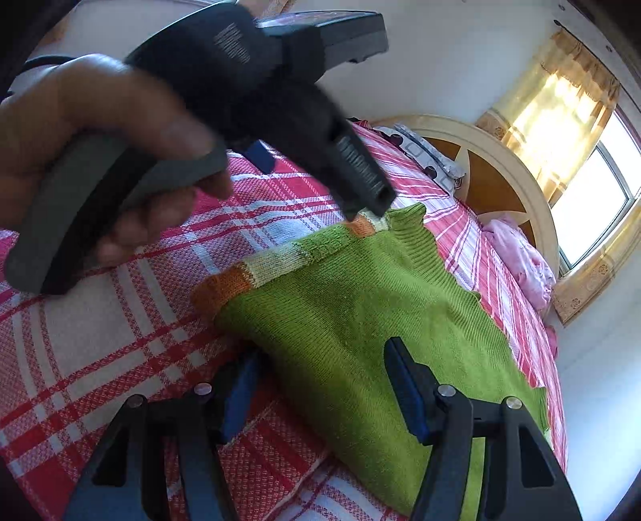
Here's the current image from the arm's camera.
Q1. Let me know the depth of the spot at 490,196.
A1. 1286mm.

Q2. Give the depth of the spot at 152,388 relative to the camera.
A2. 72mm.

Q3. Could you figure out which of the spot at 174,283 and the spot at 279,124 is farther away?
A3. The spot at 174,283.

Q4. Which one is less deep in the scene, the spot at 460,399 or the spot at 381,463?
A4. The spot at 460,399.

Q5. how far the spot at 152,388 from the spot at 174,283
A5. 56mm.

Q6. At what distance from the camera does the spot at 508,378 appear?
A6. 218mm.

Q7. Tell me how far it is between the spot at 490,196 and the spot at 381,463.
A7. 1726mm.

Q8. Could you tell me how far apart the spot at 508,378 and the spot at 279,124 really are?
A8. 335mm.

